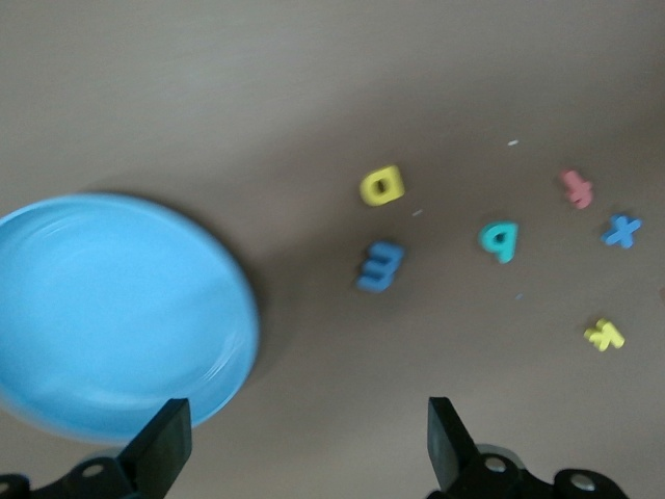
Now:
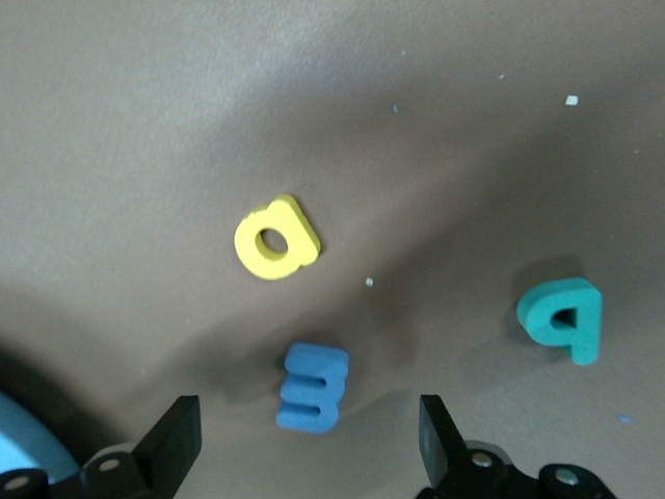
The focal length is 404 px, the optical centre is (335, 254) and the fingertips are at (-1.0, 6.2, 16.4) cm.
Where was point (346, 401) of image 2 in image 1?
[397, 273]
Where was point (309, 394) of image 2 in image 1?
[377, 268]
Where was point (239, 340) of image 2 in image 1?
[347, 236]
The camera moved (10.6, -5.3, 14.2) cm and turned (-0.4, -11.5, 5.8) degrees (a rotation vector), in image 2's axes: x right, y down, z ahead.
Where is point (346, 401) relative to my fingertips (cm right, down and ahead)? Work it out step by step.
Same point in image 1: (397, 273)
Lens distortion: small
Corrected for the turn = (397, 273) rotated by (0.4, 11.5, -5.8) degrees = (485, 260)
Shift in y = 260 − 401 = -141 px
Pixels from centre = 260 − 254 = 6 px
Depth = (focal length × move down − pixels from centre × move ahead) / shift = (404 × (-5.3) − 6 × 14.2) / (-141) = (-2141.2 − 85.2) / (-141) = -2226.4 / (-141) = 15.8 cm
Right of the camera = (x − centre x) × depth / focal length = (346 − 335) × 15.8 / 404 = 0.4 cm
Down from the camera = (y − centre y) × depth / focal length = (401 − 254) × 15.8 / 404 = 5.7 cm
Offset = (right, down, depth) − fingertips = (0.4, 5.7, 15.8) − (-1.0, 6.2, 16.4) = (1.4, -0.5, -0.6) cm
If I closed now, would that point be between the fingertips? yes
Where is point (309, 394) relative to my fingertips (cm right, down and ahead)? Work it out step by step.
Same point in image 1: (377, 268)
Lens distortion: small
Corrected for the turn = (377, 268) rotated by (0.4, 11.5, -5.8) degrees = (463, 257)
Shift in x = 463 − 309 = 154 px
Pixels from centre = 463 − 335 = 128 px
Depth = (focal length × move right − pixels from centre × move ahead) / shift = (404 × 10.6 − 128 × 14.2) / 154 = (4282.4 − 1817.6) / 154 = 2464.8 / 154 = 16.0 cm
Right of the camera = (x − centre x) × depth / focal length = (309 − 335) × 16.0 / 404 = -1.0 cm
Down from the camera = (y − centre y) × depth / focal length = (394 − 254) × 16.0 / 404 = 5.5 cm
Offset = (right, down, depth) − fingertips = (-1.0, 5.5, 16.0) − (-1.0, 6.2, 16.4) = (0.0, -0.7, -0.4) cm
If I closed now, would that point be between the fingertips? yes
